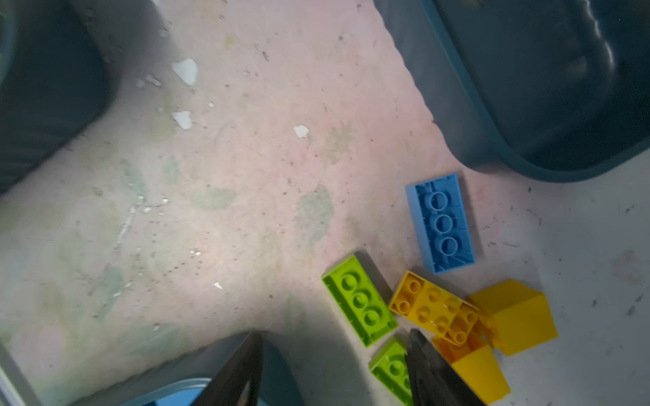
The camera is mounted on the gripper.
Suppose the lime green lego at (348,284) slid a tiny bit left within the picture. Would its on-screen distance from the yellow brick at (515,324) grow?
Yes

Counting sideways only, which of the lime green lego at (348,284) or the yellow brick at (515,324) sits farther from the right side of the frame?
The lime green lego

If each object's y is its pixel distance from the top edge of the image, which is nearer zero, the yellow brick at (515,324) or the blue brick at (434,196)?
The blue brick

